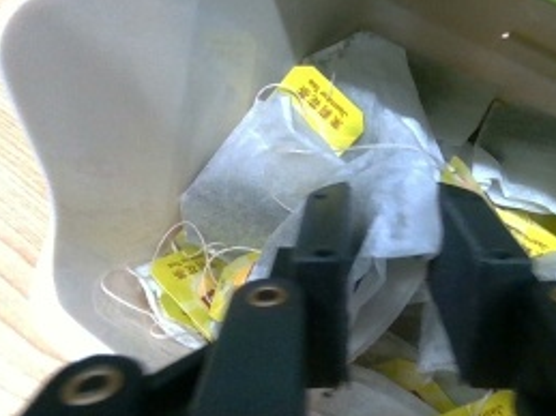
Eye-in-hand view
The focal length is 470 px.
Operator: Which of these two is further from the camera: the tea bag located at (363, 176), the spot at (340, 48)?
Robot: spot at (340, 48)
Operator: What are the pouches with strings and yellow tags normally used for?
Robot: Brewing tea
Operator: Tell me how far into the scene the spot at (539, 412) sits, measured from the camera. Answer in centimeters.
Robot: 6.3
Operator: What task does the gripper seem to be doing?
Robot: It seems to be picking a tea bag out of a container, or putting one in.
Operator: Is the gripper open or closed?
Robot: The gripper is open, with a gap between its two fingers.
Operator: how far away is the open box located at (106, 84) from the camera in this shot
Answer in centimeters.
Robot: 9.7
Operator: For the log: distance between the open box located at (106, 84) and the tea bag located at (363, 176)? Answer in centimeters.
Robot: 5.5
